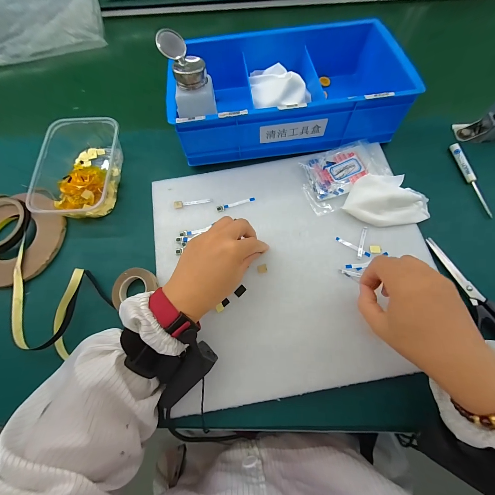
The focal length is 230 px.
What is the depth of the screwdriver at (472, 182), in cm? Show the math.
Opposite edges: (452, 143), (491, 219)
Physical size across the line of sight ≈ 13.1 cm
Size in pixels = sqrt((491 - 452)^2 + (219 - 143)^2) = 85 px
Depth = focal length * physical size / size in pixels = 230 * 13.1 / 85 = 35.4 cm
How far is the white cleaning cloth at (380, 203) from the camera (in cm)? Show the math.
Opposite edges: (341, 207), (428, 210)
Physical size across the line of sight ≈ 12.4 cm
Size in pixels = sqrt((428 - 341)^2 + (210 - 207)^2) = 87 px
Depth = focal length * physical size / size in pixels = 230 * 12.4 / 87 = 32.8 cm
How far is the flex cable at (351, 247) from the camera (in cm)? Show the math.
Opposite edges: (335, 238), (370, 257)
Physical size across the line of sight ≈ 5.5 cm
Size in pixels = sqrt((370 - 335)^2 + (257 - 238)^2) = 40 px
Depth = focal length * physical size / size in pixels = 230 * 5.5 / 40 = 31.6 cm
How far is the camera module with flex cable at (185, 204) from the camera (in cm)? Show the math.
Opposite edges: (173, 204), (211, 202)
Physical size across the line of sight ≈ 6.0 cm
Size in pixels = sqrt((211 - 173)^2 + (204 - 202)^2) = 38 px
Depth = focal length * physical size / size in pixels = 230 * 6.0 / 38 = 36.3 cm
